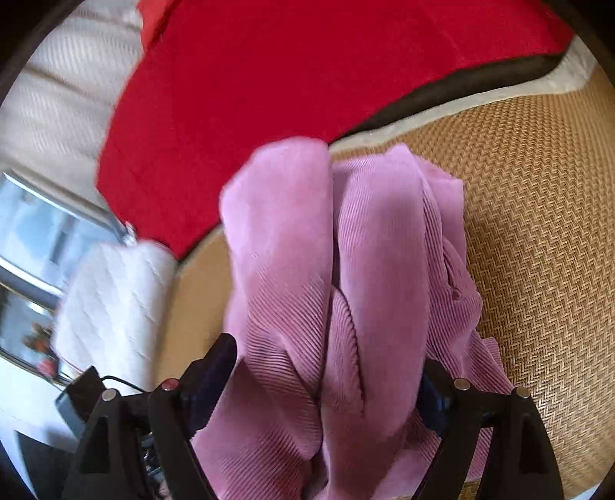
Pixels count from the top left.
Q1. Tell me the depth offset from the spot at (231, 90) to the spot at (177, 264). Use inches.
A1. 12.1 inches

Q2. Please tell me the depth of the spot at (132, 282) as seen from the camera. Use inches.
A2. 21.1 inches

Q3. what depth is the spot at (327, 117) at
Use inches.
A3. 12.5 inches

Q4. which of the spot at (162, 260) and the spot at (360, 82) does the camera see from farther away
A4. The spot at (162, 260)

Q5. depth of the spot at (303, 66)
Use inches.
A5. 11.0 inches

